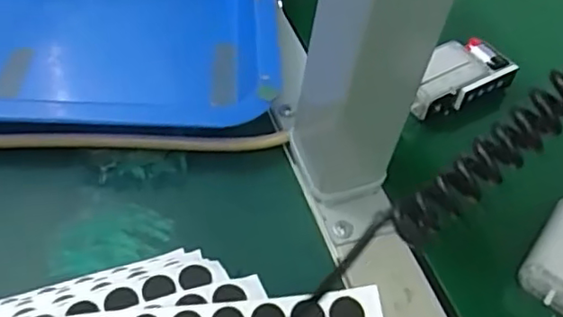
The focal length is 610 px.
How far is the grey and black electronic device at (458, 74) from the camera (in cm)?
39.8
